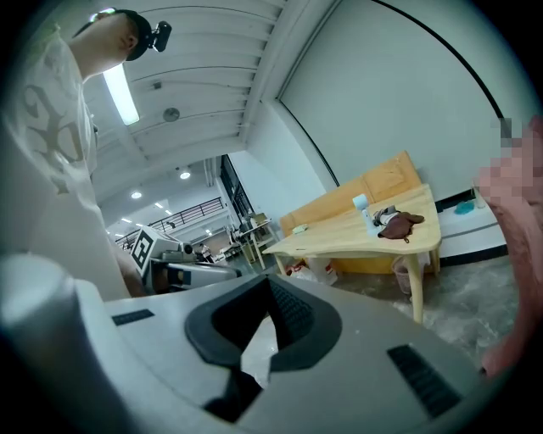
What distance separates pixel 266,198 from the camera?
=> ~2685 millimetres
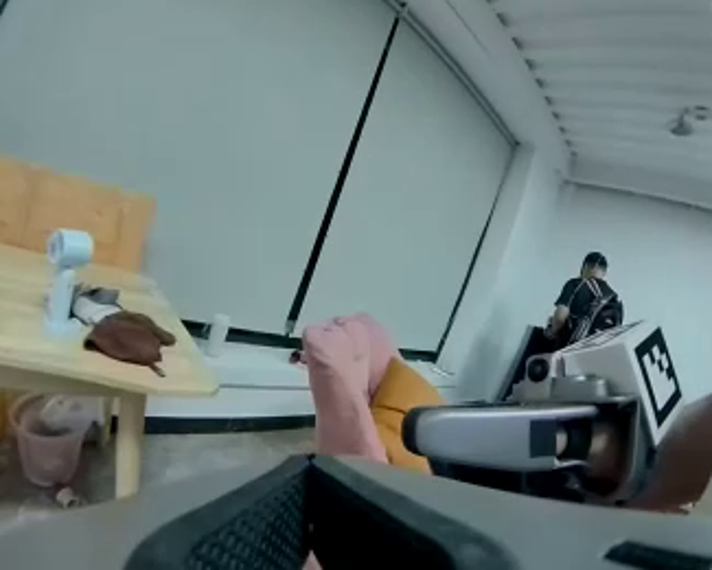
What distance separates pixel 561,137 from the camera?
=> ~2991 millimetres
